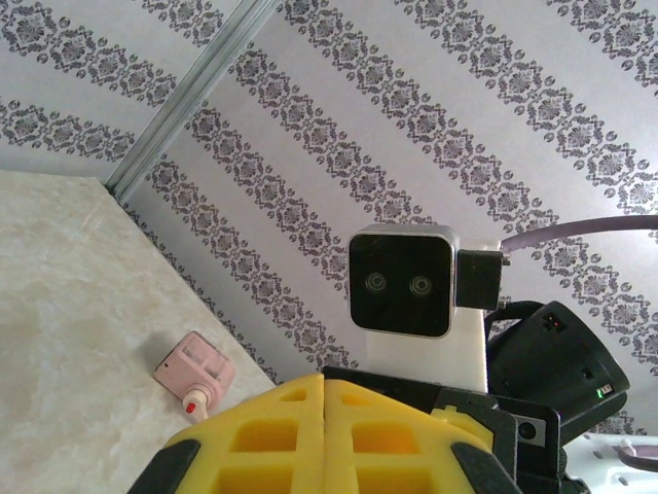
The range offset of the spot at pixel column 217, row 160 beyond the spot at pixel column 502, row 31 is 149 mm.
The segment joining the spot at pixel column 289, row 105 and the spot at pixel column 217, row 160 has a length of 170 mm.
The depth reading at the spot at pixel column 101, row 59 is 585 mm.
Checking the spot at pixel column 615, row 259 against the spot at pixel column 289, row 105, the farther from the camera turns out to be the spot at pixel column 289, row 105.
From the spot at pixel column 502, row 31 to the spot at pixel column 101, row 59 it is 602 mm.
